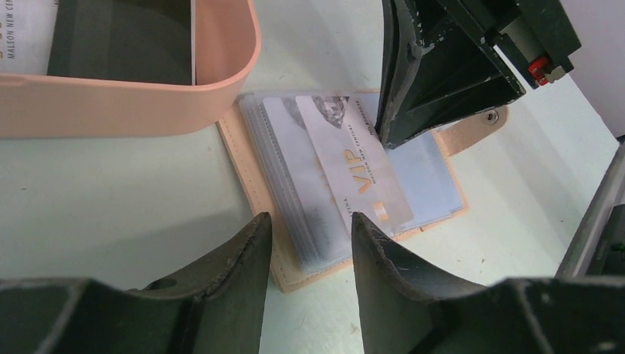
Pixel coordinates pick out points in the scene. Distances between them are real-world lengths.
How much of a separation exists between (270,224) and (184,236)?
0.130ft

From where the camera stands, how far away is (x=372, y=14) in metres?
0.281

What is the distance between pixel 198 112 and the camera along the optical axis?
141 millimetres

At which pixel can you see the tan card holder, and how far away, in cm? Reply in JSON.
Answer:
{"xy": [248, 172], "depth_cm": 16.6}

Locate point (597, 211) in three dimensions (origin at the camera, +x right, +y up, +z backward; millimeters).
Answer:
(291, -36, -332)

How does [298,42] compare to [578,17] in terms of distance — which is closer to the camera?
[298,42]

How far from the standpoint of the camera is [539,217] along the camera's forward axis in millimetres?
282

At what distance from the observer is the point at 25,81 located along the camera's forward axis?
98mm

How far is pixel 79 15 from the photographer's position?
14.4 centimetres

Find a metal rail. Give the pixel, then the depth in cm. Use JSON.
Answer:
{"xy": [603, 210], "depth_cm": 33.9}

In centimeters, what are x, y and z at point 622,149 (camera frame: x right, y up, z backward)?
(42.9, 3.8, -45.2)

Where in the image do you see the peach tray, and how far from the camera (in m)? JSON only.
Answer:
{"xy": [140, 99], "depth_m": 0.119}

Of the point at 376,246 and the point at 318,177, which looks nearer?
the point at 376,246

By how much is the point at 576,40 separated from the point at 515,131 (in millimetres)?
212

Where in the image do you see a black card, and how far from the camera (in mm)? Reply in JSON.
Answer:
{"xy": [121, 37], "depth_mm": 149}

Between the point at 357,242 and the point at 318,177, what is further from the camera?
the point at 318,177

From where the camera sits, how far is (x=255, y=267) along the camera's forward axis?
101 mm

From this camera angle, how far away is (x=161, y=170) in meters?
0.149

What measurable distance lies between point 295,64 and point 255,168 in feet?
0.277

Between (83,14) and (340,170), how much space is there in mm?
139

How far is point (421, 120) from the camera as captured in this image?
0.191 meters
